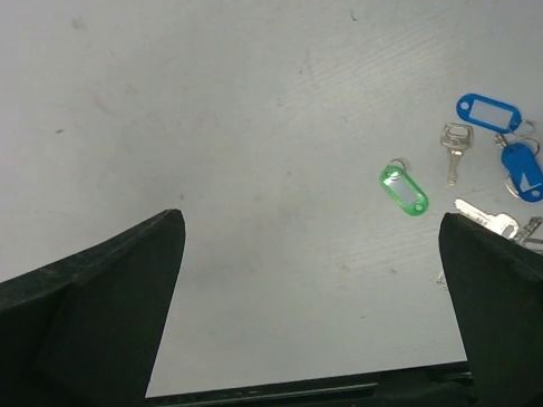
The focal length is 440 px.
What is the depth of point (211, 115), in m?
0.43
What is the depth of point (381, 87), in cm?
36.8
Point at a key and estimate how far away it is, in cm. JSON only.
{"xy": [457, 137], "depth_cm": 35.2}
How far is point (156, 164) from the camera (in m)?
0.47
